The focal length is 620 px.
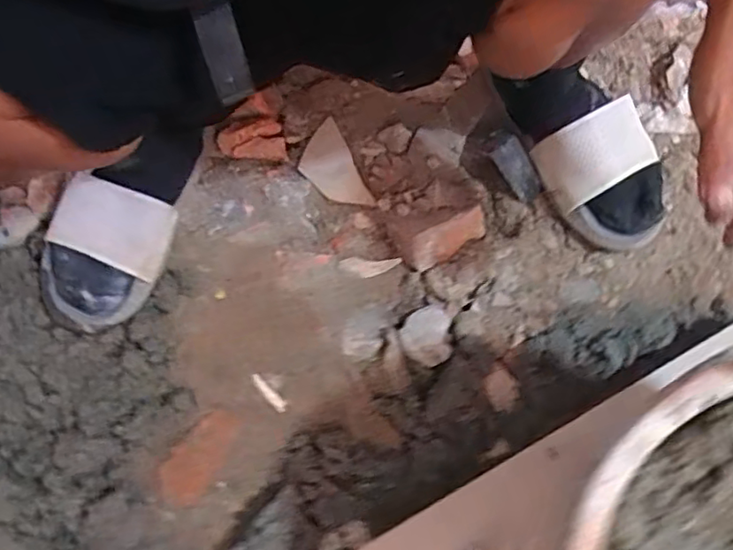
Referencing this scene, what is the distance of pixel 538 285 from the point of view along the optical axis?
594 millimetres

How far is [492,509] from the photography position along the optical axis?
1.567 feet

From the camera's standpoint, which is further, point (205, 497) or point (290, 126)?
point (290, 126)

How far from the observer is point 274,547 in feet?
1.591

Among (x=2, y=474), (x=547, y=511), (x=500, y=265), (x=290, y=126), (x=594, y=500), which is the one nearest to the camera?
(x=594, y=500)

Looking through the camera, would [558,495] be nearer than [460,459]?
Yes

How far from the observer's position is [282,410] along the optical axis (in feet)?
1.858

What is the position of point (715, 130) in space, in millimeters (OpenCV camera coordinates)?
(193, -80, 336)

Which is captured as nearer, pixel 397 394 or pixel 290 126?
pixel 397 394

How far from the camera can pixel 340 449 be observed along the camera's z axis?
540mm

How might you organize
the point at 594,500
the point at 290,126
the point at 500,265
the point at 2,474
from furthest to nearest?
the point at 290,126
the point at 500,265
the point at 2,474
the point at 594,500

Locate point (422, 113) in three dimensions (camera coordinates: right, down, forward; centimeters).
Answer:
(6.3, -18.3, 69.1)

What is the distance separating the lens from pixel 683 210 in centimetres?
61.1

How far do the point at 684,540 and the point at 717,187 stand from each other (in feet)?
0.647

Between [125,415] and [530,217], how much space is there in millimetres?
433

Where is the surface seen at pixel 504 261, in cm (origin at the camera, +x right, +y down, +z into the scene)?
(13.6, -1.4, 60.5)

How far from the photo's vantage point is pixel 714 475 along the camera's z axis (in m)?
0.309

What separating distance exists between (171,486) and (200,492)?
0.028m

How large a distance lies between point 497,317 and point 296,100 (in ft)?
1.070

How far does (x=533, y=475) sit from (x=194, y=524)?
0.286m

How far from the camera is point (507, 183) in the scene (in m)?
0.615

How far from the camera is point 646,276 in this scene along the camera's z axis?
58.6 cm

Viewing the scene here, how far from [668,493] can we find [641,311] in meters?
0.293
